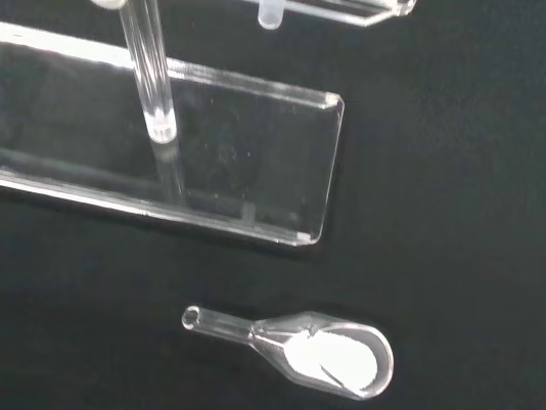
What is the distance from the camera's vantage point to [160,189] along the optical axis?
34.7 centimetres

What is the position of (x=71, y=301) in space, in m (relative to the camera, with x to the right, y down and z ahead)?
(-0.102, 0.049, 0.321)

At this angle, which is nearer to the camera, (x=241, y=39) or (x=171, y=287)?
(x=171, y=287)

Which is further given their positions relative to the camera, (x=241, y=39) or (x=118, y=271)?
(x=241, y=39)

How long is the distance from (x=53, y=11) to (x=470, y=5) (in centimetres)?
26.6

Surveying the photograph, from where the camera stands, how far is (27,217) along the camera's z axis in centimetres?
33.6

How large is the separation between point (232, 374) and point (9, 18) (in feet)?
0.820

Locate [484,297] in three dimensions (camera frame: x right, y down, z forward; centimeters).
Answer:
(11.5, 5.0, 34.0)

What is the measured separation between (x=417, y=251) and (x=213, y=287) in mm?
114

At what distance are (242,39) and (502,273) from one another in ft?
0.680

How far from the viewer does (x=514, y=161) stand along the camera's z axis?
0.372 metres

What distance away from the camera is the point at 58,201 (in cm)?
34.0

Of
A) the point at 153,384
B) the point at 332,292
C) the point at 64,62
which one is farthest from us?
the point at 64,62

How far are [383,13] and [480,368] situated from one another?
21.8 cm

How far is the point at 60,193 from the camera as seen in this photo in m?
0.342

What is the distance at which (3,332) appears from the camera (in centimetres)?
31.3

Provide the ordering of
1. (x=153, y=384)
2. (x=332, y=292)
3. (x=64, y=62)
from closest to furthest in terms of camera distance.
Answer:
(x=153, y=384), (x=332, y=292), (x=64, y=62)

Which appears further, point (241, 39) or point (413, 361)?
point (241, 39)

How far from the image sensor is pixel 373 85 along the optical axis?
1.260 feet

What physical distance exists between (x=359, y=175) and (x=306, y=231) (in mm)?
48

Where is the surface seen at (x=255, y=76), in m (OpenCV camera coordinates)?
(-0.011, -0.079, 0.379)

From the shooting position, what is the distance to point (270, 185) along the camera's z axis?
353mm

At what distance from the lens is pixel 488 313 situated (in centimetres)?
33.7
